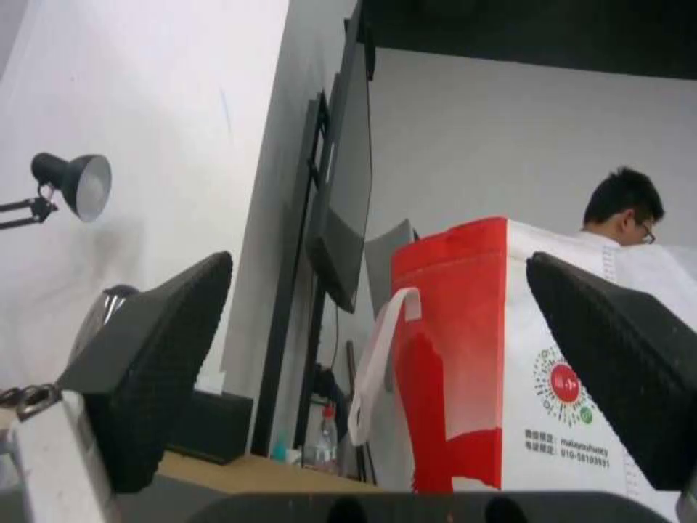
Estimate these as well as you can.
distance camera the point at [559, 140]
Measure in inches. Its depth is about 111.4 in.
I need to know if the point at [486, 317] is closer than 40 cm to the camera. Yes.
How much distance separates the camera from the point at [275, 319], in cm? Around 101.3 cm.
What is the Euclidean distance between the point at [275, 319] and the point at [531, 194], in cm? It's about 249.4 cm.
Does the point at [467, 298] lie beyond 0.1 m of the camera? Yes.
